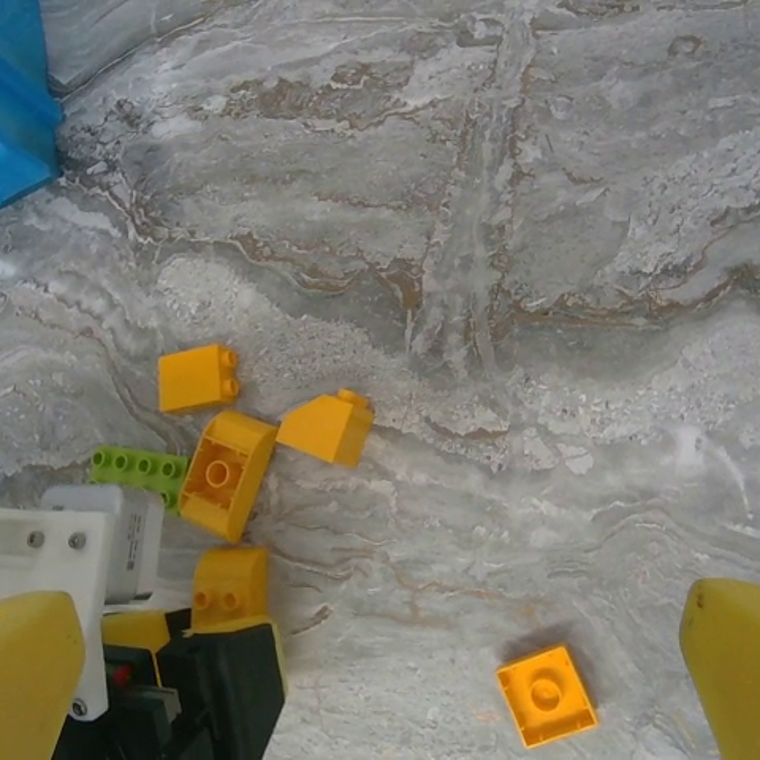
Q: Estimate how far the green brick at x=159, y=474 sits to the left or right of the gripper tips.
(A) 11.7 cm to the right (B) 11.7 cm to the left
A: (B)
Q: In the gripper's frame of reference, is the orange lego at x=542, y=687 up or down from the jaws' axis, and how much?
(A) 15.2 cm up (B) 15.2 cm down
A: (B)
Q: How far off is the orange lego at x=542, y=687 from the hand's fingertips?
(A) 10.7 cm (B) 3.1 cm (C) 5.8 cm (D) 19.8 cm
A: (D)
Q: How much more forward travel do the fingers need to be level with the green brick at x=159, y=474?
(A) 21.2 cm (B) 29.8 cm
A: (A)
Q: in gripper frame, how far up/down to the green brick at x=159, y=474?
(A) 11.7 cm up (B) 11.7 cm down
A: (B)
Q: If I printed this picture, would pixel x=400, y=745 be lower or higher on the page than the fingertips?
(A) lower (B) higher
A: (A)
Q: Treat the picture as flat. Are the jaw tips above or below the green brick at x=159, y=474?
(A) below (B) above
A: (A)
